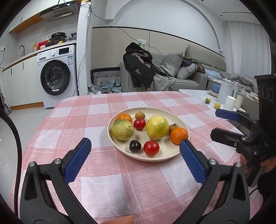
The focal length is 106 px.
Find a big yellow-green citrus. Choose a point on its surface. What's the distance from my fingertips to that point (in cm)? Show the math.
Where the fingertips would meet: pixel (135, 136), depth: about 13.1 cm
Big yellow-green citrus: pixel (157, 127), depth: about 21.4 cm
Ahead = object depth - fingertip depth = 21.4 - 13.1 = 8.3 cm
Right of the fingertips: about 4.5 cm
Down from the fingertips: about 0.5 cm
Total distance = sqrt(ahead^2 + right^2 + down^2) = sqrt(8.3^2 + 4.5^2 + 0.5^2) = 9.5 cm
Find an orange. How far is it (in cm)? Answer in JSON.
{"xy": [178, 135], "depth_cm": 21.3}
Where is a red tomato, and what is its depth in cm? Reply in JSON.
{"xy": [151, 147], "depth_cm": 18.6}
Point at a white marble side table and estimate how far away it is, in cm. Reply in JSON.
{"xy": [200, 95], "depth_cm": 85.4}
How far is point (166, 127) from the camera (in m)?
0.22
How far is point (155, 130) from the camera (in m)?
0.21
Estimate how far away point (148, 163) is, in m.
0.18
